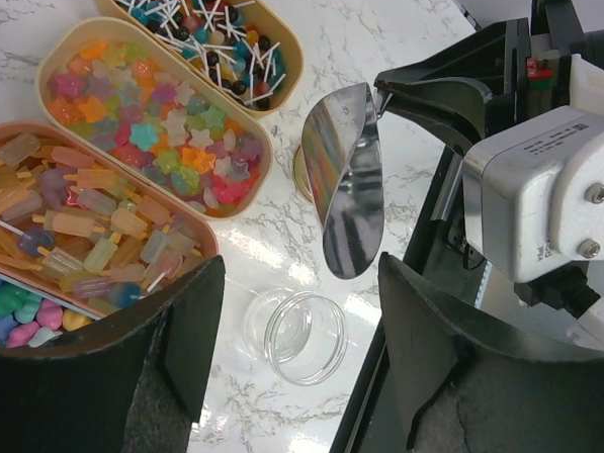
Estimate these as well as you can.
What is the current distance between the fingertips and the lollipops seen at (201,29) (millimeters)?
301 millimeters.
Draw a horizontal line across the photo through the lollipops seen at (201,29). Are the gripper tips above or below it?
In the photo, the gripper tips are below the lollipops seen at (201,29).
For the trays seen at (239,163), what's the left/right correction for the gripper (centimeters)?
Roughly 5.8 centimeters to the left for the trays seen at (239,163).
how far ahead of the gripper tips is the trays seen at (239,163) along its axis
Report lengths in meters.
Roughly 0.193 meters ahead of the tips.
